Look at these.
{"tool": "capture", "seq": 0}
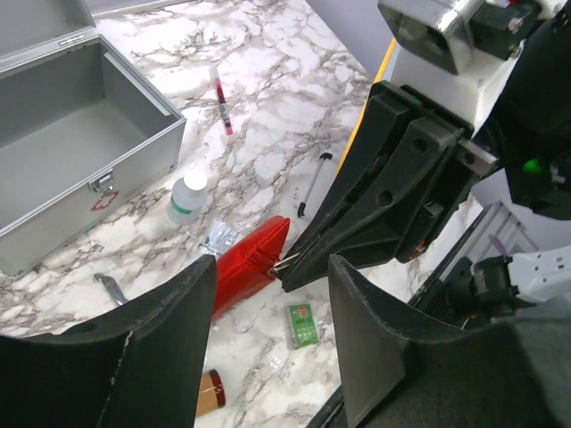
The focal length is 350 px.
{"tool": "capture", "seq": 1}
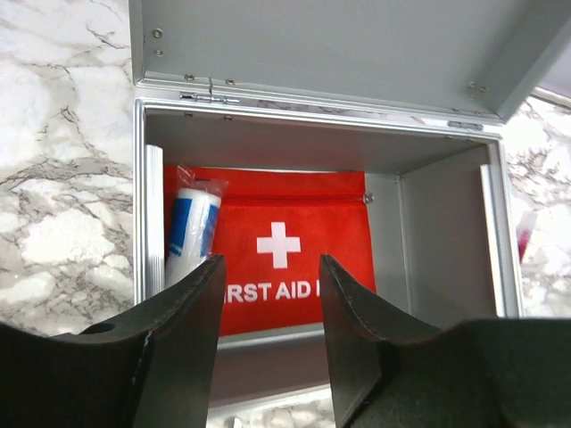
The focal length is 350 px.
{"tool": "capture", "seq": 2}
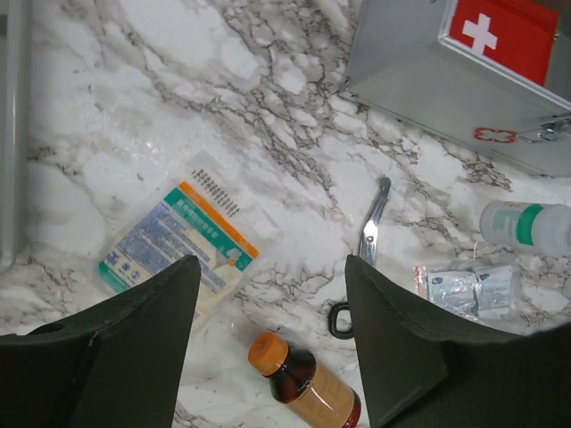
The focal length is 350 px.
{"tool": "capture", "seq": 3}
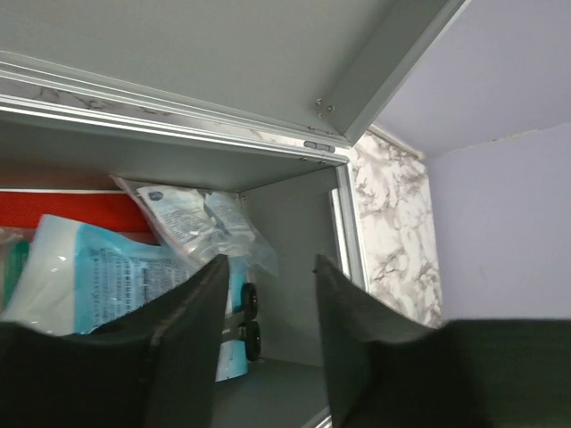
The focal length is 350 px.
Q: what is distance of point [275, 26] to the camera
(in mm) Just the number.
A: 180
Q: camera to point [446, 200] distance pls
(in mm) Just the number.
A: 768
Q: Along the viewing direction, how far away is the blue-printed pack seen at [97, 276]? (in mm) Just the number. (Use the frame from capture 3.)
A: 167
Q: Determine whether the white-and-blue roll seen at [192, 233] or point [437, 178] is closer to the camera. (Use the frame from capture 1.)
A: white-and-blue roll seen at [192, 233]
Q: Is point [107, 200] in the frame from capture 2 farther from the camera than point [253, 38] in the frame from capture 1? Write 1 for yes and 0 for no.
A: 1
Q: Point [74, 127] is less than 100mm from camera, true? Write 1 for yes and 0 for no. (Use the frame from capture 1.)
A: 0
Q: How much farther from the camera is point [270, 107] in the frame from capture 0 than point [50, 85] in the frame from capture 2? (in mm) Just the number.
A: 428
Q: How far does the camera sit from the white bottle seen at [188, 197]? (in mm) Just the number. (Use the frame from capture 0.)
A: 439
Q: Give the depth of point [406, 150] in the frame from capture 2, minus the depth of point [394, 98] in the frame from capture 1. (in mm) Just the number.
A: 87
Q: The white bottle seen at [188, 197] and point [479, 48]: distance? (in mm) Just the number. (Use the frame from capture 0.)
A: 358
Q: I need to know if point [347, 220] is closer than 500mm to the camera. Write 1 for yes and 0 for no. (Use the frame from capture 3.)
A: 1
